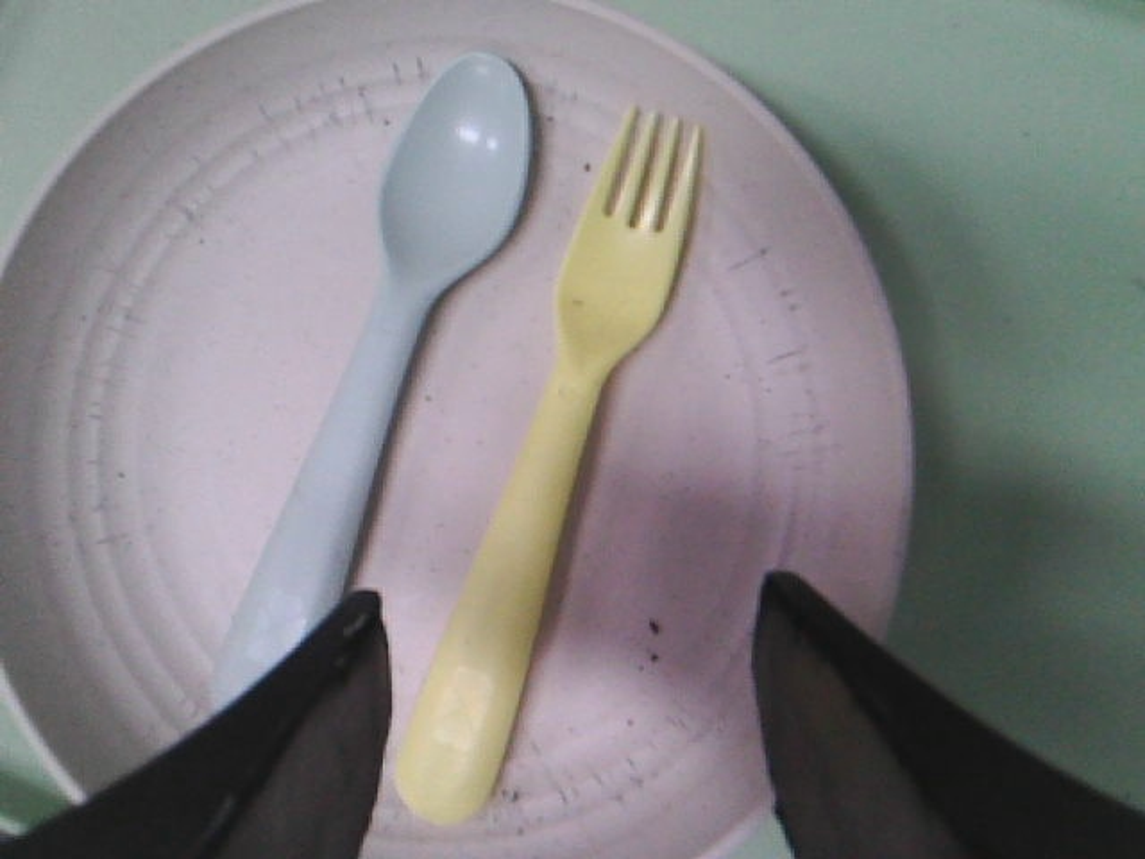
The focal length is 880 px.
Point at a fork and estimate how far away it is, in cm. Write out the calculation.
Position in the image: (627, 249)
Edges: (425, 816), (673, 118)
Apparent span = √((673 - 425)² + (816 - 118)²) = 741 px
True span ≈ 16.0 cm
Depth = focal length × true span / apparent span = 880 × 16.0 / 741 = 19.0 cm
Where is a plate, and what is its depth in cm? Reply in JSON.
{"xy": [192, 269], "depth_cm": 21.0}
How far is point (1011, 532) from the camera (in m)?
0.20
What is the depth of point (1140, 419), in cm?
19.5
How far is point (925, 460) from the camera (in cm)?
19.8
